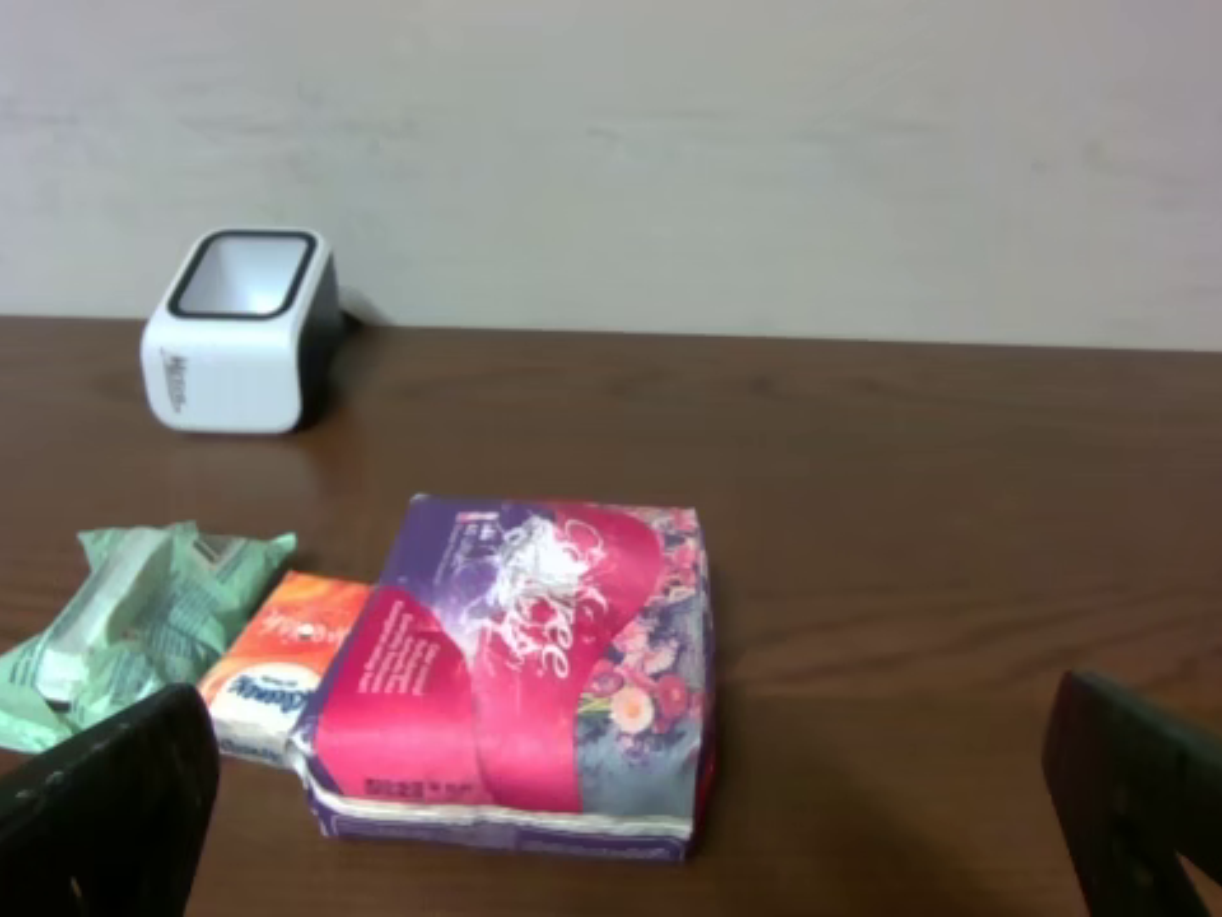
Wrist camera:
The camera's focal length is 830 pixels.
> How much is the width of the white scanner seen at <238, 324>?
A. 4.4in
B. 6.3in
A.
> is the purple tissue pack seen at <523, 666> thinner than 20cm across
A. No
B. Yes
B.
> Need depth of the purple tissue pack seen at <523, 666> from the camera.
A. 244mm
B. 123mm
A.
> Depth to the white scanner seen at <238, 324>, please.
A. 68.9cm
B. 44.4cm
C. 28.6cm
B.
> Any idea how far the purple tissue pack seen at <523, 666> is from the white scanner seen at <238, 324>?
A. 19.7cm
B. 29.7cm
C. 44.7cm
B.
